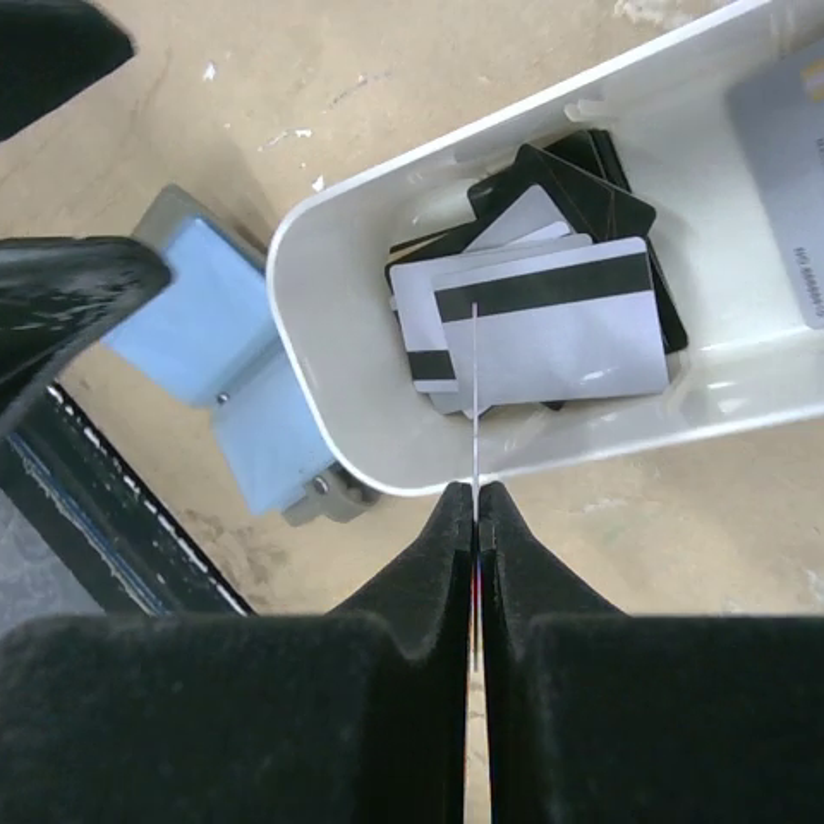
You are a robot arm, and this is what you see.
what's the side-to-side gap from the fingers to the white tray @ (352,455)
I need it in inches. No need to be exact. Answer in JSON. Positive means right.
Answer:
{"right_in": -2}
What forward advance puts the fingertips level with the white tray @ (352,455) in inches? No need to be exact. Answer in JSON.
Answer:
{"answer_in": 2}
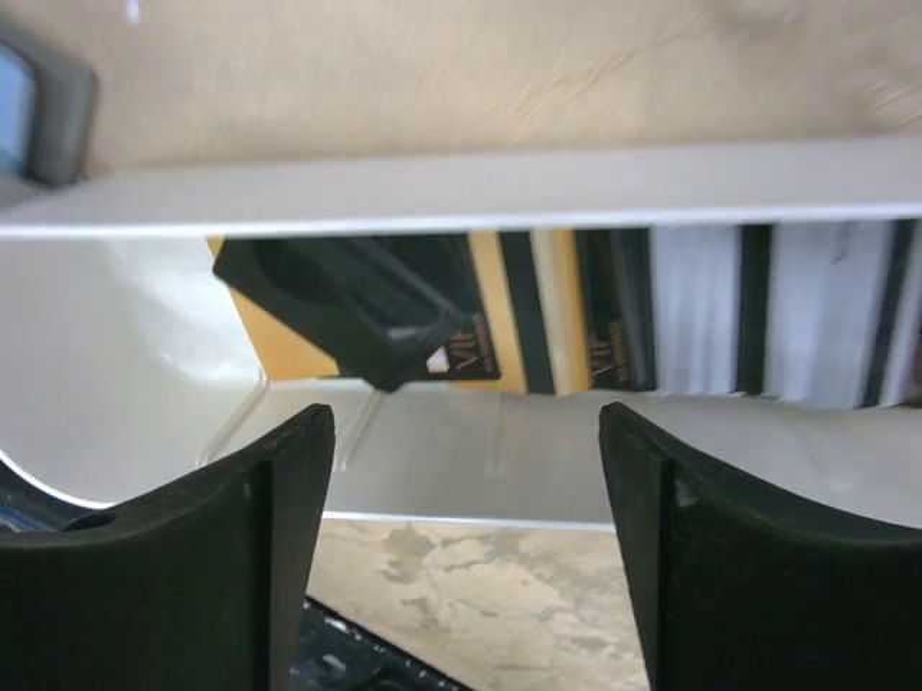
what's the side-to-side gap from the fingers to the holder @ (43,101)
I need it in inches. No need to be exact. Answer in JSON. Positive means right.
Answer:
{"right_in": -6}
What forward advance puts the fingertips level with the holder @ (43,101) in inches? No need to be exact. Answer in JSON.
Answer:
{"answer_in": 5}
